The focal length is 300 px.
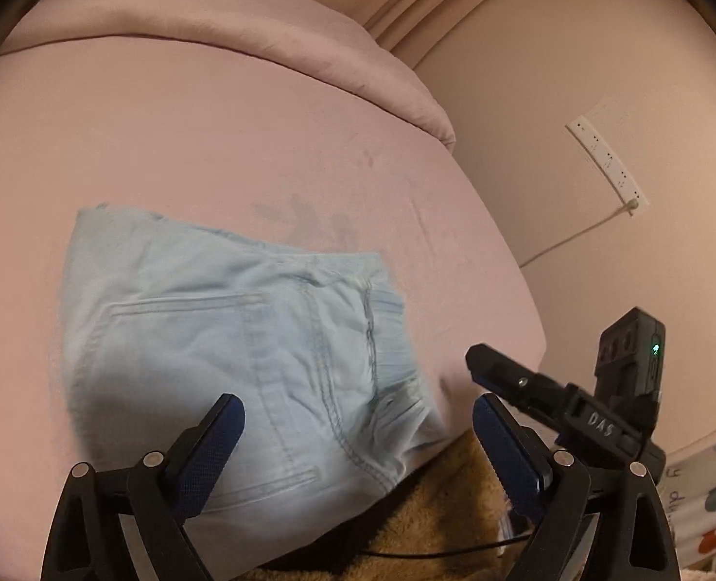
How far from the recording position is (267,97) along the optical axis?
1.136 ft

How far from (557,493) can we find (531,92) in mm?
1429

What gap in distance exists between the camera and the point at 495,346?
14.88 inches

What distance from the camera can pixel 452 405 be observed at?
259 millimetres

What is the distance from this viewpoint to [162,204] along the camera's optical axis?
0.178m

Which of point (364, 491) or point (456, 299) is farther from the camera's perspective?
point (456, 299)

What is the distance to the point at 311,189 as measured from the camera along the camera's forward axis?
0.950ft

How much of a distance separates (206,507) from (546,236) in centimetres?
122.0

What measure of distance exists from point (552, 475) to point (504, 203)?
1.233m

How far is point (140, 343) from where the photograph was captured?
5.03 inches

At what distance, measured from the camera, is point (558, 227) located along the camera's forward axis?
3.072 feet

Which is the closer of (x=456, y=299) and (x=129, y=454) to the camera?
(x=129, y=454)

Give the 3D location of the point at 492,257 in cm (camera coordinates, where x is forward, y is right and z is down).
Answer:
(55.5, 26.4, -6.8)

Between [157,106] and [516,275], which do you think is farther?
[516,275]

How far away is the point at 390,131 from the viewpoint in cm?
56.5

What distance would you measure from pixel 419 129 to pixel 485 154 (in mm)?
554

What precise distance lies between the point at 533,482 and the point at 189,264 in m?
0.200

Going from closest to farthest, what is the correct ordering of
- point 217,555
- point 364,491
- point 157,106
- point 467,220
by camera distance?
point 217,555 → point 364,491 → point 157,106 → point 467,220

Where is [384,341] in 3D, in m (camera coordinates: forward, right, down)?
(0.242, 0.022, 0.041)

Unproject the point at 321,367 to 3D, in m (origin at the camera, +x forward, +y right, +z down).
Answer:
(0.194, -0.024, 0.051)

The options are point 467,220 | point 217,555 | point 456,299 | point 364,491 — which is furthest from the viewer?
point 467,220

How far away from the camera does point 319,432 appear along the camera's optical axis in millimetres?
169

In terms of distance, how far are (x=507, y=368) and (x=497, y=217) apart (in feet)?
3.756
